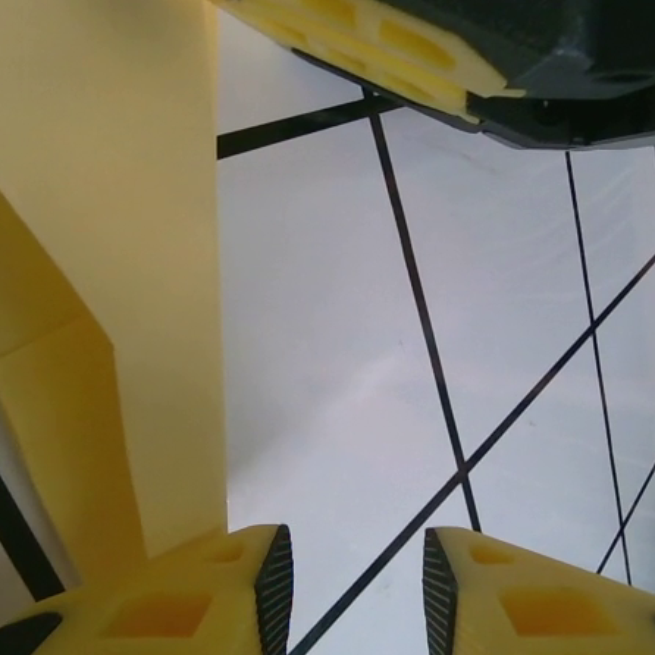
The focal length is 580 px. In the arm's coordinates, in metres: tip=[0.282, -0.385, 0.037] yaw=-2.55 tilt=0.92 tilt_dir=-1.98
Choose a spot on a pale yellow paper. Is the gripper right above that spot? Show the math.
Pale yellow paper: pixel (74, 88)
Spot straight below the gripper: (253, 516)
Offset right in the picture: about -0.034 m
Offset up in the picture: about 0.071 m
Picture right, in the arm's axes = (cos(yaw), sin(yaw)) = (cos(-2.55), sin(-2.55)) = (-0.830, -0.558)
Picture up, in the arm's axes = (-sin(yaw), cos(yaw)) = (0.558, -0.830)
Move = offset right * picture right + offset up * picture up = -0.034 * (-0.830, -0.558) + 0.071 * (0.558, -0.830) = (0.068, -0.040) m
Target = tip + move = (0.282, -0.385) + (0.068, -0.040) = (0.350, -0.425) m
Length of the move = sqrt(0.068^2 + (-0.040)^2) = 0.079 m
Lined up (within 0.02 m)? 0.079 >= 0.02, so no
